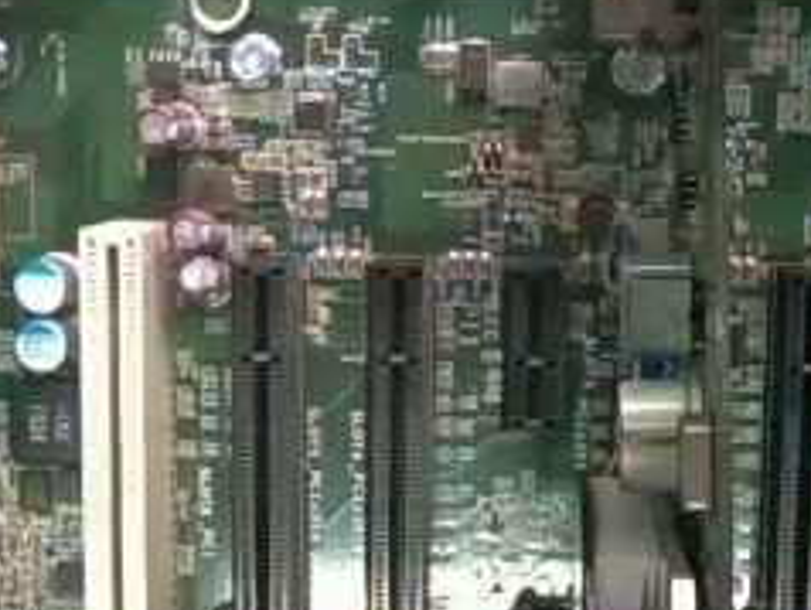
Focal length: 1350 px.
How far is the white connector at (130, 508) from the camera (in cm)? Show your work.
Physical size ≈ 1.3 cm
Endpoints: (84, 510), (173, 508)
Apparent size = √((173 − 84)² + (510 − 508)²) = 89 px
Depth = focal length × physical size ÷ apparent size = 1350 × 1.3 ÷ 89 = 19.7 cm
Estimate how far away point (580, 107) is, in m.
0.21
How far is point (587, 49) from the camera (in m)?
0.21
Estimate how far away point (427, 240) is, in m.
0.21
